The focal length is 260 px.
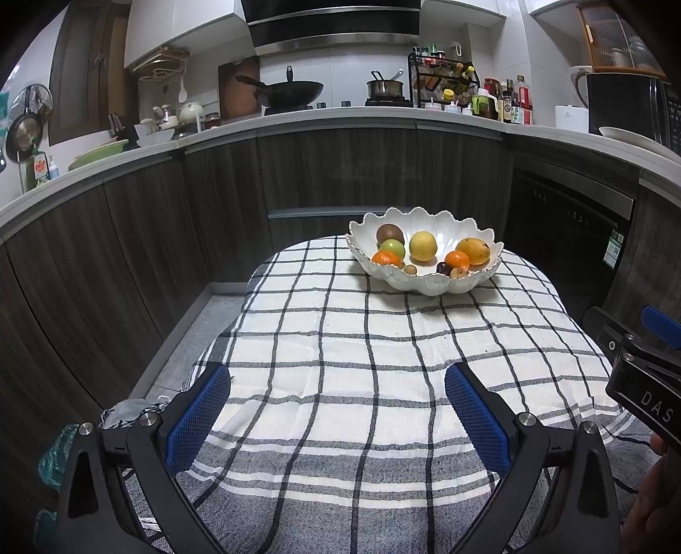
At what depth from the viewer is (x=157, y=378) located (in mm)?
816

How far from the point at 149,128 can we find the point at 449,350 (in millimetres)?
1771

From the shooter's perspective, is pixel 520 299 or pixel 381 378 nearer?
pixel 381 378

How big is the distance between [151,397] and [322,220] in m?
0.972

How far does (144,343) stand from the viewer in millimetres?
753

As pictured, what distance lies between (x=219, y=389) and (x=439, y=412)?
0.217 metres

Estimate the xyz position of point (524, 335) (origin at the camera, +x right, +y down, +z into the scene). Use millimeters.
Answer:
(268, 66, 302)

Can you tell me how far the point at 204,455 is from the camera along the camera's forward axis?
189mm

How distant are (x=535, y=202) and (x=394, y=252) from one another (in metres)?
0.667

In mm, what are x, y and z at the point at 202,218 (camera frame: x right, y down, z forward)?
(-606, -321, 1037)

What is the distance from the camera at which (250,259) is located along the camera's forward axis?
3.745 feet

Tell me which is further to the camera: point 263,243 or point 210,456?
point 263,243

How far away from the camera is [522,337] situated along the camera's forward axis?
0.300 metres

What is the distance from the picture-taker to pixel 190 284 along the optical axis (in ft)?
3.491

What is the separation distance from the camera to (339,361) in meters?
0.299

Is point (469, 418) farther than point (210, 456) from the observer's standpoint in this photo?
No

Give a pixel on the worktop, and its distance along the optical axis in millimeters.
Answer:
(340,409), 243 millimeters

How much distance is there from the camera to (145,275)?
770mm
